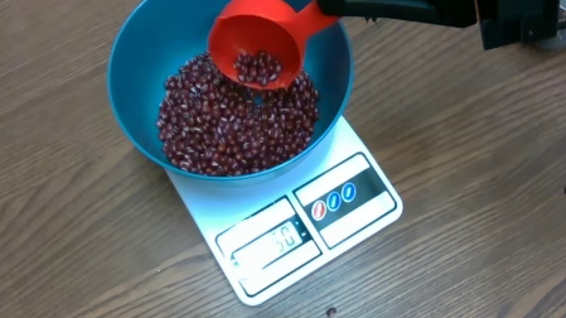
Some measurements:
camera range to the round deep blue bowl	0.304 metres.
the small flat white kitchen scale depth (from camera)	0.325 metres.
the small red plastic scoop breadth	0.058 metres.
